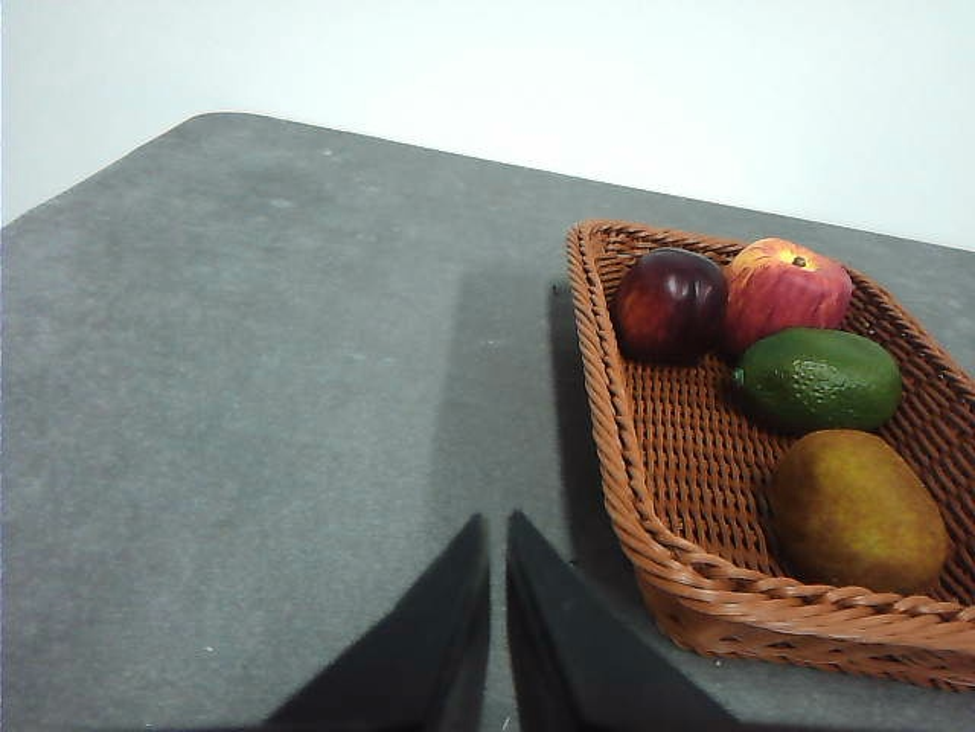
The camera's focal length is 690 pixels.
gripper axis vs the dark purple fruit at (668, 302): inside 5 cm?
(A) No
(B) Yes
A
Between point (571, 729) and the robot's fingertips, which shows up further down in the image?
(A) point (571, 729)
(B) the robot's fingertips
A
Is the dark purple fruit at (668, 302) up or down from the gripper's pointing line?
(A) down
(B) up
A
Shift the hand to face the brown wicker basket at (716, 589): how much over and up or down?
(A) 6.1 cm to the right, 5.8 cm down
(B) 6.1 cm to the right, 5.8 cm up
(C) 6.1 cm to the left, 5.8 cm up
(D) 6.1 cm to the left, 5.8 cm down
A
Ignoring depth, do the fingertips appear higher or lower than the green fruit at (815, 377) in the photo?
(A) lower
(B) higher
A
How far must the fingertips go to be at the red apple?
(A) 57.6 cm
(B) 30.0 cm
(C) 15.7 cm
B
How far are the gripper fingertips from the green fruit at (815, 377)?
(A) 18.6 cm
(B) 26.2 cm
B
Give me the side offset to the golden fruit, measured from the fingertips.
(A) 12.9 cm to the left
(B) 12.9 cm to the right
B
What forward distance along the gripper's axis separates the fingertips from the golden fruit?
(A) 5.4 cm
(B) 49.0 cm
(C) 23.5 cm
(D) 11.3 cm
D
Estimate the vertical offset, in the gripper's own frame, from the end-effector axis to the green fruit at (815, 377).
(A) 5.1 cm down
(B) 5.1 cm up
A
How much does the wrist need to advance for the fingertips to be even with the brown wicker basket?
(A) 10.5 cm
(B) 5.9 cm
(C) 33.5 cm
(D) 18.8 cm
B
